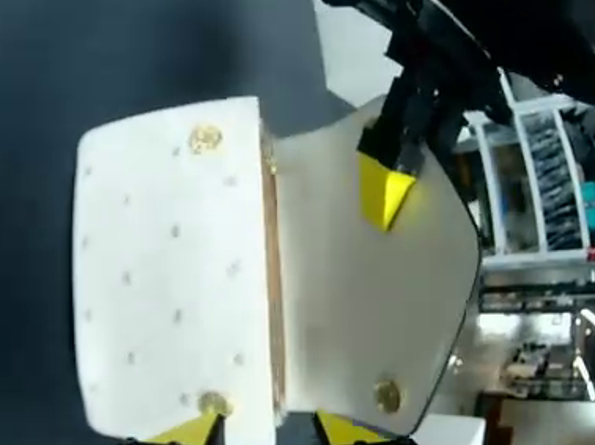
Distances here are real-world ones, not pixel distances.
How much distance lies between the spot at [384, 373] and the spot at [501, 140], point to point? No need to be exact. Tell me briefly.
Just about 306 centimeters.
distance from camera to the spot at [169, 104]? No need to be exact. Tell me briefly.
Close to 28 centimeters.
Let me know the depth of the spot at [216, 224]. No need to be exact. Tell me briefly.
Roughly 17 centimeters from the viewpoint.
Between the spot at [422, 409] and the spot at [501, 140], which is further from where the shot was taken? Tell me briefly.
Looks like the spot at [501, 140].
How far does the camera sit from the spot at [384, 373]? No need to be exact. Answer in a sentence.
It's roughly 16 centimeters from the lens.
Given 50 centimeters, is the spot at [153, 101] nearer the camera than that?
yes
Give me the depth of the spot at [233, 282]. No need to be exact. Tell me briefly.
Estimated at 17 centimeters.
